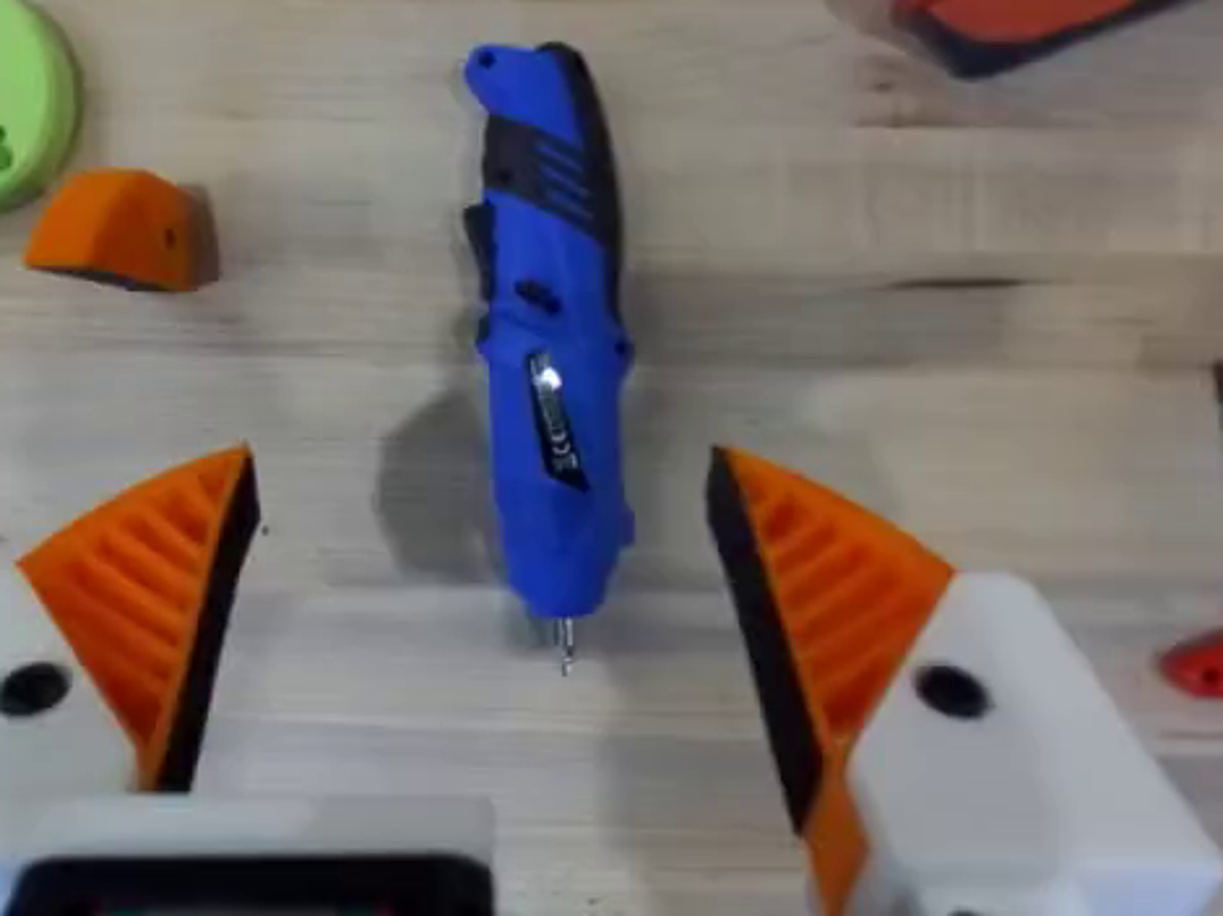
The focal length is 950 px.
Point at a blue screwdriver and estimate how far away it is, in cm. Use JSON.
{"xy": [547, 227], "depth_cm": 32.5}
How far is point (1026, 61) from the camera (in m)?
0.342
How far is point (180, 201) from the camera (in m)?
0.354
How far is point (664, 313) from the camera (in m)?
0.363
